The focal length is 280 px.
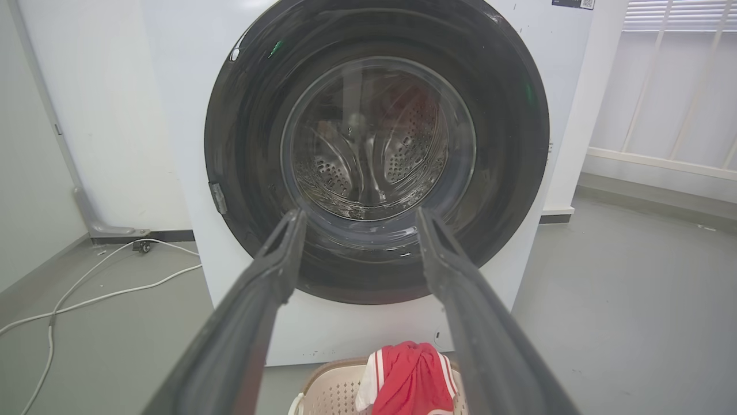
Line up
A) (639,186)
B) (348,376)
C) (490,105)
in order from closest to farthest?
(490,105) → (348,376) → (639,186)

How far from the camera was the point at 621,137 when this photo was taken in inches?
58.21

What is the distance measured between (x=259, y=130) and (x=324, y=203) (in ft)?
0.559

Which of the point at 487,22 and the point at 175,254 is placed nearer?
the point at 487,22

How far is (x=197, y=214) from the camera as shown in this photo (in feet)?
1.462

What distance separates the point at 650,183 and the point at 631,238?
59.1cm

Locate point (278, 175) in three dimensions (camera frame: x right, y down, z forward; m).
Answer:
(-0.133, -0.036, 0.438)

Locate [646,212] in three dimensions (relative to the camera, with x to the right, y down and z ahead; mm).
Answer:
(1386, 66, 1331)

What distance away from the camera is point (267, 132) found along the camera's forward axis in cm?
39.9

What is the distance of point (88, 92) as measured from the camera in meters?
0.881

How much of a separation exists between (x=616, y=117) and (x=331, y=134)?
69.27 inches

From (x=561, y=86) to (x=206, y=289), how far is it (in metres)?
1.034

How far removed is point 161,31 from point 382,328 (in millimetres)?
618

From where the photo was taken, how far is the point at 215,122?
0.367m

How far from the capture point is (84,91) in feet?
2.888

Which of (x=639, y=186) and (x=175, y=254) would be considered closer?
(x=175, y=254)

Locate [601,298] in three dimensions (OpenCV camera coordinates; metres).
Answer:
(0.728, 0.306, 0.843)

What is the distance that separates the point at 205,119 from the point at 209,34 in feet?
0.352

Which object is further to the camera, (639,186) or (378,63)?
(639,186)

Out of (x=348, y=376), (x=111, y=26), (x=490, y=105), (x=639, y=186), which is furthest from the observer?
(x=639, y=186)

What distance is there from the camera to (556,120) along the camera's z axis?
438 millimetres

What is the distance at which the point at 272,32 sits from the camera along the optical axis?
12.90 inches

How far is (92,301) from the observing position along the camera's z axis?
2.761ft
